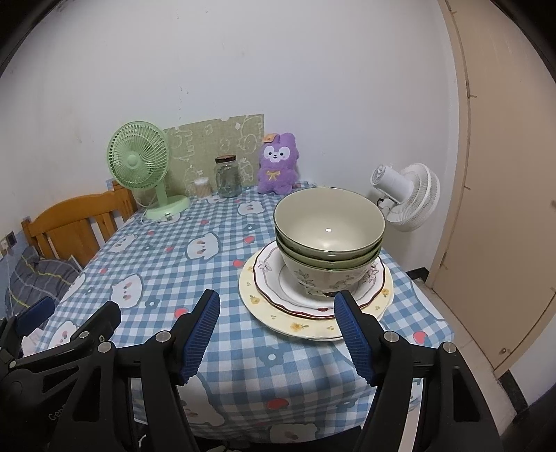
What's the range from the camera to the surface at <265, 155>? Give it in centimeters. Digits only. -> 68.3
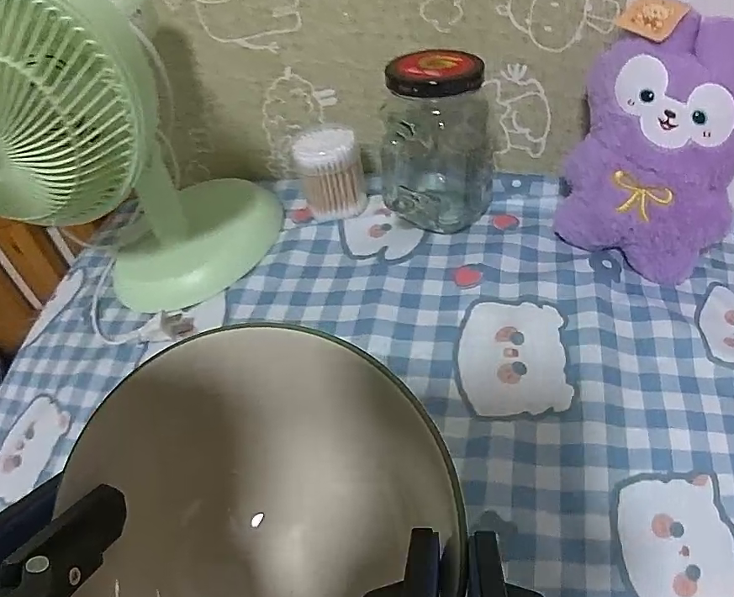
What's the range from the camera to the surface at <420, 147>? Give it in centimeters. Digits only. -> 36.9
